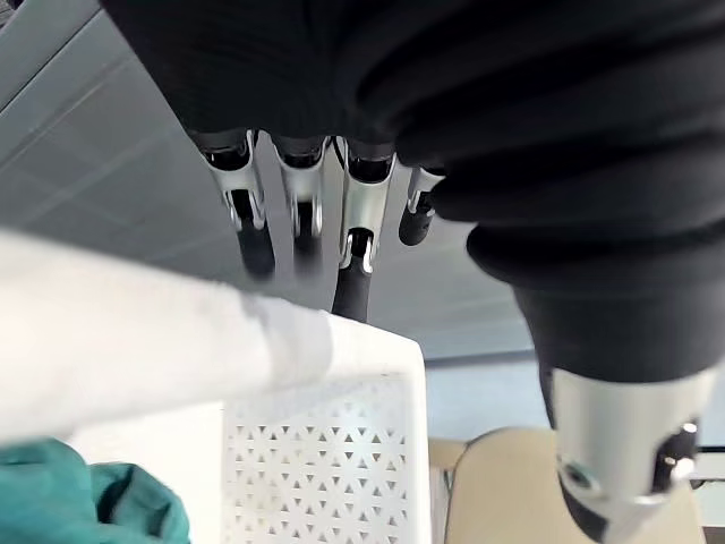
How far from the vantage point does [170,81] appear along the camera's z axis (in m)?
0.066

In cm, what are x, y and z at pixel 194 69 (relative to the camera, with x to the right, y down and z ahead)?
(-3.2, -3.8, 6.2)

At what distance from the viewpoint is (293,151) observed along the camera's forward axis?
0.120 m

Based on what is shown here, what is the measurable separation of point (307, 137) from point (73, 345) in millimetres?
57

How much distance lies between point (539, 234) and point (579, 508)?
9.0 cm

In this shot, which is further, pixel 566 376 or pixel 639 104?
pixel 566 376

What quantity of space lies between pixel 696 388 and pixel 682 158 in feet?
0.163

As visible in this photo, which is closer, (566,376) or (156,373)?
(156,373)

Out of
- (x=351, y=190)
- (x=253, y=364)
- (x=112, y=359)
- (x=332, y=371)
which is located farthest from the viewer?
(x=351, y=190)

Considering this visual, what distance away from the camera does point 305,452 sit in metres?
0.212

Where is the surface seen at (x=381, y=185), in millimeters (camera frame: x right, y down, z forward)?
(4, -39, 136)

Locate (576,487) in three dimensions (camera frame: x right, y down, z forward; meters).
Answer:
(0.057, 0.057, 0.095)

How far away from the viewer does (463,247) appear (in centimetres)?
34.6

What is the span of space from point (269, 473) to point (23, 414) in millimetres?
212

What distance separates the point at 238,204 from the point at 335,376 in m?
0.089

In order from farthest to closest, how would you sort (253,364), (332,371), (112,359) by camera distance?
(332,371)
(253,364)
(112,359)

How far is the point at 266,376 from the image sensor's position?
65 millimetres

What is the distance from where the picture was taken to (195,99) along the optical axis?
0.069 meters

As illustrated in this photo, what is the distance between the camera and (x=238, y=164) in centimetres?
12.8

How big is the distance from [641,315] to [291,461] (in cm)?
20.8

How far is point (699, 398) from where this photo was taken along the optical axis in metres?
0.071

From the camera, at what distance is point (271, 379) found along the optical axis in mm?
67

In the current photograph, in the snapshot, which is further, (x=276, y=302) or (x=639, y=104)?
(x=276, y=302)
